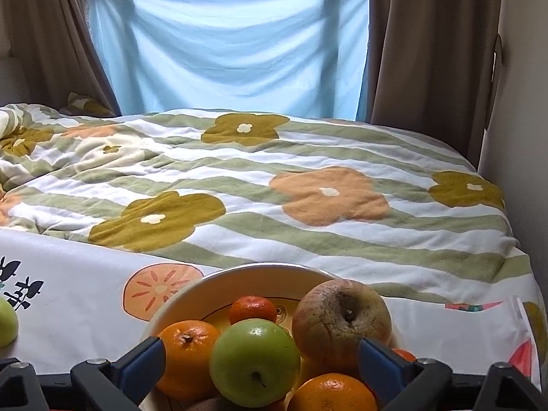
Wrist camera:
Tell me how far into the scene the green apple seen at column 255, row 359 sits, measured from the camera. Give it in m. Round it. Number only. 0.19
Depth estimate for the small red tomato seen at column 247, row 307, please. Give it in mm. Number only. 273
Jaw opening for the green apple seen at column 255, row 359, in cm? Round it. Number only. 5
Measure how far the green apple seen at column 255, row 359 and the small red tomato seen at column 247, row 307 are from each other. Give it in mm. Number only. 87
